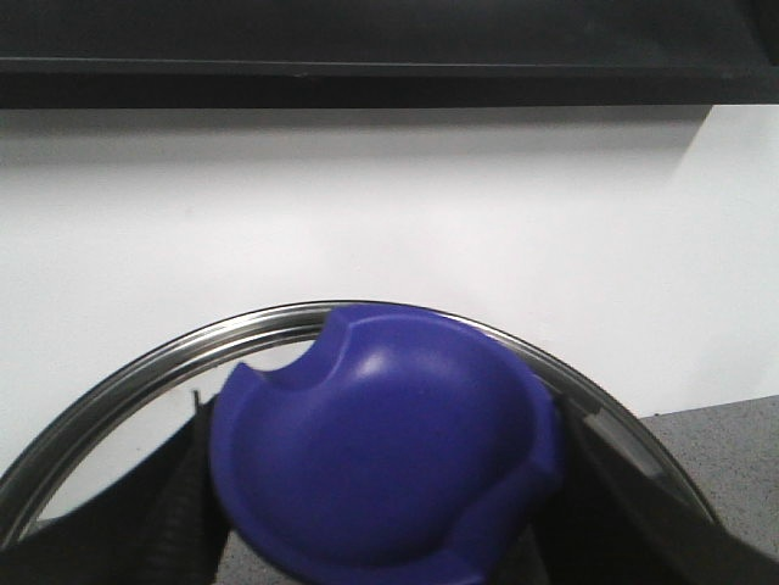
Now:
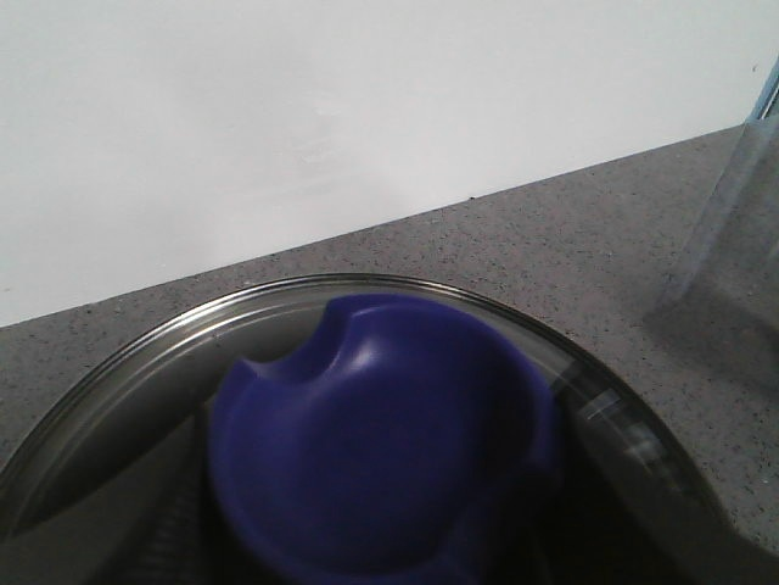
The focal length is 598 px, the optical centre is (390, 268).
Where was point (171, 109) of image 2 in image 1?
hidden
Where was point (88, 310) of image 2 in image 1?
hidden
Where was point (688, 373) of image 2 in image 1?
out of view
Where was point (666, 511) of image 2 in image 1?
on the gripper
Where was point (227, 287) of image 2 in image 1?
hidden
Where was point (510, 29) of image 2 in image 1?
[698, 285]
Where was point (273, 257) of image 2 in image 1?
hidden
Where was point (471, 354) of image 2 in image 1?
moved
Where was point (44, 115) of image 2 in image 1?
hidden
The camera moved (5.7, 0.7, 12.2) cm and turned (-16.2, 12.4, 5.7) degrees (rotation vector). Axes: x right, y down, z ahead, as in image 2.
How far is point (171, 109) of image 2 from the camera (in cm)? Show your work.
In image 1: hidden, so can't triangulate
Estimated depth ≈ 32.2 cm
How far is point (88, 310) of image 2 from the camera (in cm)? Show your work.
In image 1: hidden, so can't triangulate
Estimated depth ≈ 37.1 cm
